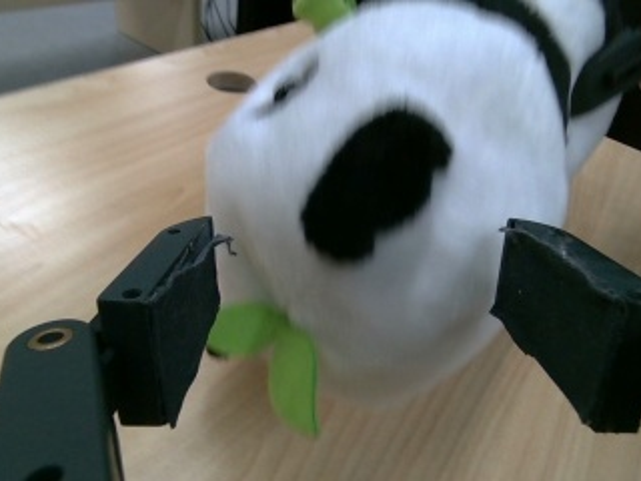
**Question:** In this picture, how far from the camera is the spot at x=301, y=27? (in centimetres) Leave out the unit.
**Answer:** 57.5

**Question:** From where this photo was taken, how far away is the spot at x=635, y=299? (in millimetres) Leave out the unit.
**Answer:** 67

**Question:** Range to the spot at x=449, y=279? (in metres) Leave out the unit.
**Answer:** 0.133

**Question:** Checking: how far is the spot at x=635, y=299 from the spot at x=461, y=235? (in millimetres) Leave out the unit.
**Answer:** 66

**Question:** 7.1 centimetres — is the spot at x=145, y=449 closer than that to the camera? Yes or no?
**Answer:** No

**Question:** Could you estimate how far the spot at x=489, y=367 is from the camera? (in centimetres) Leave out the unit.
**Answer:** 23.1

